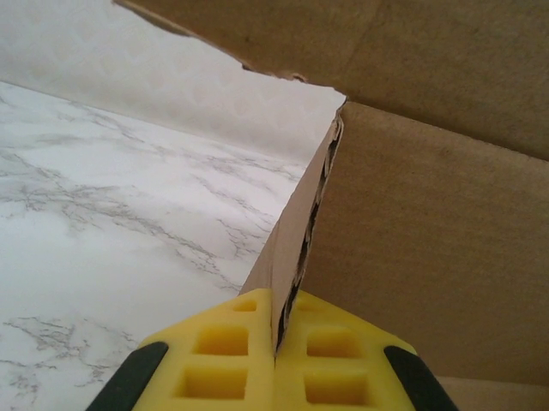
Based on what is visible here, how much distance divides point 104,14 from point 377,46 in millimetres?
483

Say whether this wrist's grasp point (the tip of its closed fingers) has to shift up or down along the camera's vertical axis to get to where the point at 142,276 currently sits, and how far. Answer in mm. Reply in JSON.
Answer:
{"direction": "down", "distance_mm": 26}

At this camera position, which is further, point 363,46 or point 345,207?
point 345,207

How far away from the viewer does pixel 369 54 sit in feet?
0.224

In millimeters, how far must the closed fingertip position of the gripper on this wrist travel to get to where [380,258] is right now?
46

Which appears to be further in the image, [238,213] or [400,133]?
[238,213]

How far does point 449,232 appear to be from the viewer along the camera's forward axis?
0.116 meters

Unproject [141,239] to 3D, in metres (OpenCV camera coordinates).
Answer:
(-0.114, 0.030, 0.289)

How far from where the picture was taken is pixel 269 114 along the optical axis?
50.7cm

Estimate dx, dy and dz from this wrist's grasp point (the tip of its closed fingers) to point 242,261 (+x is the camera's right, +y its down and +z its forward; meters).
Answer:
(-0.029, 0.023, 0.210)

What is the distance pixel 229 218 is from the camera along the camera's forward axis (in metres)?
0.352

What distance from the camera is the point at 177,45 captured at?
1.479 ft

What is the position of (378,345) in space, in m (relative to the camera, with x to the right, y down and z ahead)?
(0.020, 0.027, 0.064)

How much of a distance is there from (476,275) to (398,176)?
0.253 feet

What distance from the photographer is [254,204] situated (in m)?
0.388

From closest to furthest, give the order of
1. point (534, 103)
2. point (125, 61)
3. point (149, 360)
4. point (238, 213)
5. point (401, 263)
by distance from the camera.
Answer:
point (149, 360), point (534, 103), point (401, 263), point (238, 213), point (125, 61)

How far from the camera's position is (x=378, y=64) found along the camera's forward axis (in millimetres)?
70

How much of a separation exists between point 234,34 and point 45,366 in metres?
0.215

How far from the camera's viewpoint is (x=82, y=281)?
238 mm

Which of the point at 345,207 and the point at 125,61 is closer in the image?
the point at 345,207

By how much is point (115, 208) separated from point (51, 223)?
0.176ft

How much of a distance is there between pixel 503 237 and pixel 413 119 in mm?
73

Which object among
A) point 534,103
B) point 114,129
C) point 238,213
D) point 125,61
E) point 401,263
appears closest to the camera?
point 534,103

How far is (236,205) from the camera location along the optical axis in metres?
0.375

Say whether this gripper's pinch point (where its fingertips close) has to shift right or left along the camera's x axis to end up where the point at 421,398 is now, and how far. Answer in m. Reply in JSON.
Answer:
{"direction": "right", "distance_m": 0.021}

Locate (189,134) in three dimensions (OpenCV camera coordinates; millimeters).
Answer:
(-121, -99, 481)

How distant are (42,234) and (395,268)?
0.861 ft
